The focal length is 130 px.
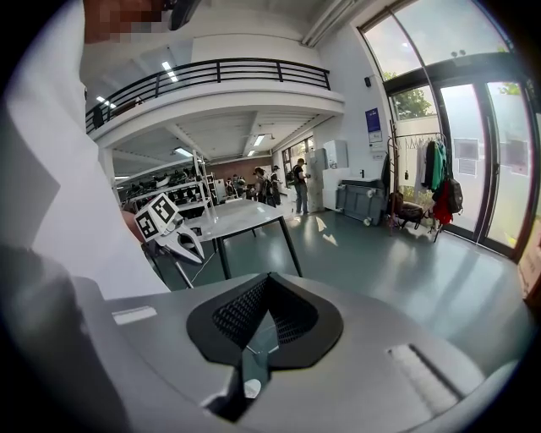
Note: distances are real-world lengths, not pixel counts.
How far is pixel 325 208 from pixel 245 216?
2750mm

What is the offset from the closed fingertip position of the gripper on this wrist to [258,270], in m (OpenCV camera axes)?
(-0.136, 0.612, 1.298)

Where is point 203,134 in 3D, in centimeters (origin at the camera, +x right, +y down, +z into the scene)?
(-189.9, -222.2, 304.8)

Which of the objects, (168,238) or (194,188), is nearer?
(168,238)

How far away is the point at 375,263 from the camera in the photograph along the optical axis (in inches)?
43.88

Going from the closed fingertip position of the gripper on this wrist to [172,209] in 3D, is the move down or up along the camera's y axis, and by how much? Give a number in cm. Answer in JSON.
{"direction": "up", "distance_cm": 6.1}

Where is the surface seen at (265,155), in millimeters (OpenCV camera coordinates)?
(-183, -2219, 4700)

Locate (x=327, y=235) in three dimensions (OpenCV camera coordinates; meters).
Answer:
(0.894, 0.359, 1.899)

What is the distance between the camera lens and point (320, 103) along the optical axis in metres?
2.076

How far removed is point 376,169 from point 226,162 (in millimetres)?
4594

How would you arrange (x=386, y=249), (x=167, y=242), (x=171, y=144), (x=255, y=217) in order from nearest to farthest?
(x=167, y=242) → (x=255, y=217) → (x=386, y=249) → (x=171, y=144)

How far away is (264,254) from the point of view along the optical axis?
1704 mm

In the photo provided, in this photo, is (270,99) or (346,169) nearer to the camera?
(270,99)

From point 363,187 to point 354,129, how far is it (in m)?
1.323

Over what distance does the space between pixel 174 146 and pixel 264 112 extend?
2955mm

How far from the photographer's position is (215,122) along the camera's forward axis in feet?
8.540

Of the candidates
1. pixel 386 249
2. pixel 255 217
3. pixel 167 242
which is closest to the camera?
pixel 167 242

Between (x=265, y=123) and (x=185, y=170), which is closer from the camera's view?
(x=185, y=170)

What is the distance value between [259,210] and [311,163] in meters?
2.877

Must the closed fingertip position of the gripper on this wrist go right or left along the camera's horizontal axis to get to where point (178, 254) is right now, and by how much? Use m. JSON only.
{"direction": "left", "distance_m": 0.210}

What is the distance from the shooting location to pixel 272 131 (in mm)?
3920

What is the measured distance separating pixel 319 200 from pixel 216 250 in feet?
9.131

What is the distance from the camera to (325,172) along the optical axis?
2.894m

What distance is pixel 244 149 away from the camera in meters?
4.292

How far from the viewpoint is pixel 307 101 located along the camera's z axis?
79.25 inches

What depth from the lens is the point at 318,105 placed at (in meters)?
2.076

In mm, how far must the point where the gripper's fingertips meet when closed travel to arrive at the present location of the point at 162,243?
269
